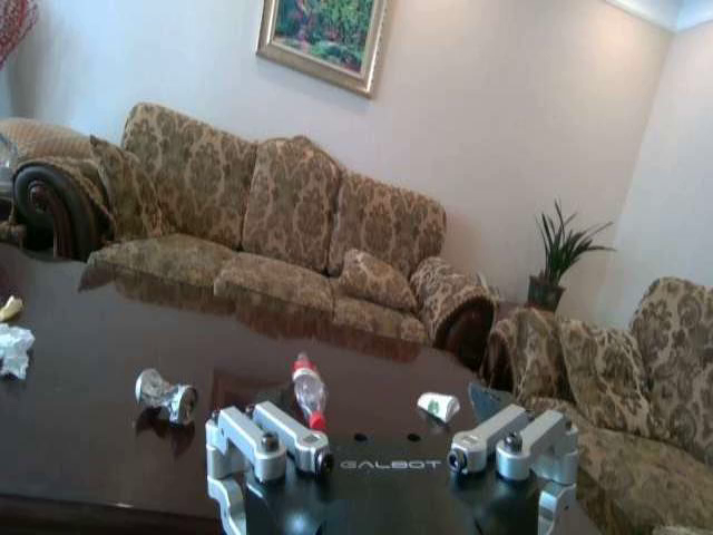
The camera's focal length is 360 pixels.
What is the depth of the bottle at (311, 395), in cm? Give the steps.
Actual size ≈ 15.5 cm
Edge pixels: (295, 361), (326, 424)
Apparent size = sqrt((326 - 295)^2 + (424 - 361)^2) = 70 px
Distance from the camera = focal length * actual size / apparent size = 360 * 15.5 / 70 = 79.7 cm
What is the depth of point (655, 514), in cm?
110.4
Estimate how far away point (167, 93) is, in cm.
243.0
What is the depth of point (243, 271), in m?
1.83
